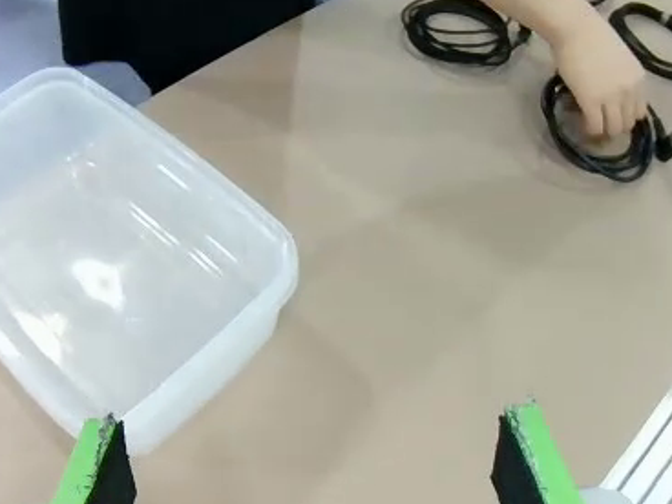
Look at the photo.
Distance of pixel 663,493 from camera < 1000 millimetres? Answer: Yes
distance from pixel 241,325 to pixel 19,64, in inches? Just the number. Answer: 79.2
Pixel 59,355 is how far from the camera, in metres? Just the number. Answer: 0.520
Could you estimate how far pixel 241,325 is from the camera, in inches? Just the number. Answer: 17.3
